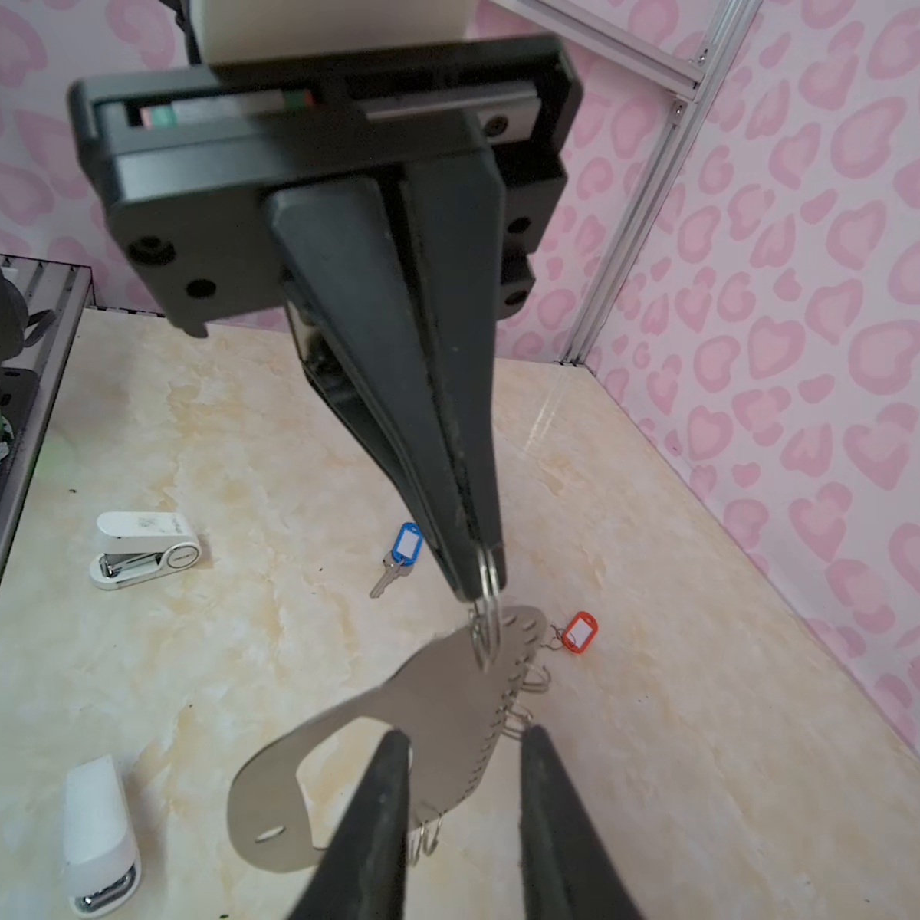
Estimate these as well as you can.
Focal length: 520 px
Prompt: Would it be wrong to say the gripper is to the right of the orange-tagged key at pixel x=577, y=633 in the wrist camera image?
Response: Yes

Prompt: Asked which side of the orange-tagged key at pixel x=577, y=633 the blue-tagged key at pixel x=401, y=554 is on, which answer would be the truth, right or left?
Response: Left

Prompt: From the camera's view, which way would the blue-tagged key at pixel x=401, y=554 have to be slid to move it away from the gripper, right or left?
Response: Left

